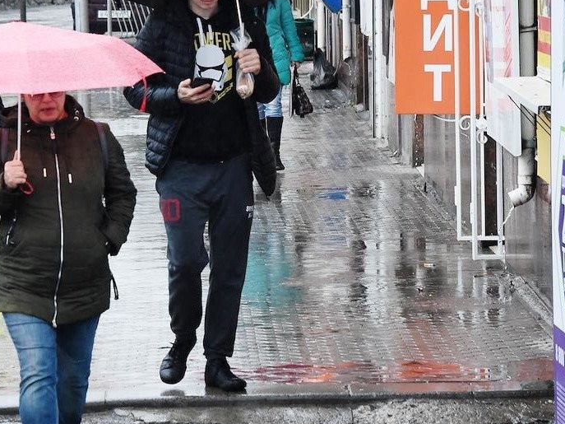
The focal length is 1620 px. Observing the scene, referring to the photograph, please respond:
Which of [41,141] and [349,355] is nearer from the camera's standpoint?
[41,141]

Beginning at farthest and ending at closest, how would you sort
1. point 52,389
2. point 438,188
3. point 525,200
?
point 438,188
point 525,200
point 52,389

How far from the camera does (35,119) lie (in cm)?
558

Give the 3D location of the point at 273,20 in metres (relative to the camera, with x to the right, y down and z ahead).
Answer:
(-0.07, -1.47, 12.43)

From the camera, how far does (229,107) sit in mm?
6972

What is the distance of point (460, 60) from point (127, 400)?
4.38 m

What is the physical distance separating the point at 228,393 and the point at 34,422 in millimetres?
1732

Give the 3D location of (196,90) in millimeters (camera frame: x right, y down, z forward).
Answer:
(-358, -505, 6716)

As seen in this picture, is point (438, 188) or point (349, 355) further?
point (438, 188)

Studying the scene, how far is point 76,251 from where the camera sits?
5.55m

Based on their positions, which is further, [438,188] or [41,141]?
[438,188]

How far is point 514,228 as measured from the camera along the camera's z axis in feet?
32.3

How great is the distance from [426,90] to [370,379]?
11.8ft

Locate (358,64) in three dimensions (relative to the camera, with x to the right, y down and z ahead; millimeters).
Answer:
(952, -1832, 20170)

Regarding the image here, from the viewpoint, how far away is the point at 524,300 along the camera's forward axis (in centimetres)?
915

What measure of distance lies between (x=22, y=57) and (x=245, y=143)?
1903mm

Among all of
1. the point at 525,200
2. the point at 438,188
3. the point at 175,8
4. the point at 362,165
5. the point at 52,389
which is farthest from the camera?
the point at 362,165

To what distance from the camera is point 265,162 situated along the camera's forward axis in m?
7.03

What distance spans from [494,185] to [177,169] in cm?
424

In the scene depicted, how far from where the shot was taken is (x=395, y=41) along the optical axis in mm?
10756

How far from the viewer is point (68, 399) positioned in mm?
5798

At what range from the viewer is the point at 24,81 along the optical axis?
5.20 metres

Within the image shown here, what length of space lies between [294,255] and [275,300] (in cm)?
141
